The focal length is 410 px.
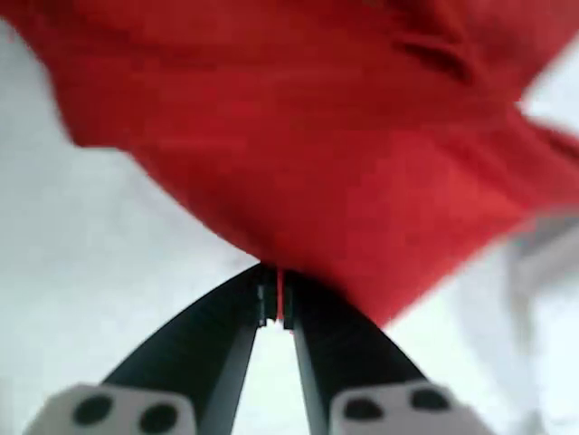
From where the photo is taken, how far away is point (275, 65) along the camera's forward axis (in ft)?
0.386

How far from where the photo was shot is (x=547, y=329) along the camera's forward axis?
0.423ft

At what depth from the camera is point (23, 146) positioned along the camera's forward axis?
125 millimetres

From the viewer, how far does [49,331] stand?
151 millimetres

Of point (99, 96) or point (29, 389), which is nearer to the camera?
point (99, 96)

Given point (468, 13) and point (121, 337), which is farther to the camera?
point (121, 337)

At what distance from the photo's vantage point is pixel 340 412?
0.072 metres

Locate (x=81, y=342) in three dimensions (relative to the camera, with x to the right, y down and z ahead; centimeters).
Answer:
(-8.1, 4.6, 15.3)

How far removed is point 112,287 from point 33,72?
73 millimetres

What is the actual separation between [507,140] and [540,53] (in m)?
0.026

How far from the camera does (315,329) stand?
0.331 ft

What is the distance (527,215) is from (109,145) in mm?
135

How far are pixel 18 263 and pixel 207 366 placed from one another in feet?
0.313

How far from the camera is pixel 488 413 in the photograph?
0.176m

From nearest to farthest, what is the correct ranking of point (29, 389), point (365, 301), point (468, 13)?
point (468, 13) < point (365, 301) < point (29, 389)

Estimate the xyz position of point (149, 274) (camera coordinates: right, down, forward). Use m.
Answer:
(-0.052, 0.020, 0.144)

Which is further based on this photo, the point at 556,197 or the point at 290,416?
the point at 290,416

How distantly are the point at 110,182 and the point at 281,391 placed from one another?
0.104m

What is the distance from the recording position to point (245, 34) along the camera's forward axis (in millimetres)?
115

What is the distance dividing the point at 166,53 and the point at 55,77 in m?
0.032

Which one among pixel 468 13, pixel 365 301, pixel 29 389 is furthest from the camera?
pixel 29 389

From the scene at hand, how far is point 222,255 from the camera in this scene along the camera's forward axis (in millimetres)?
142

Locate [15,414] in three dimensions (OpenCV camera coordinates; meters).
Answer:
(-0.115, 0.080, 0.164)
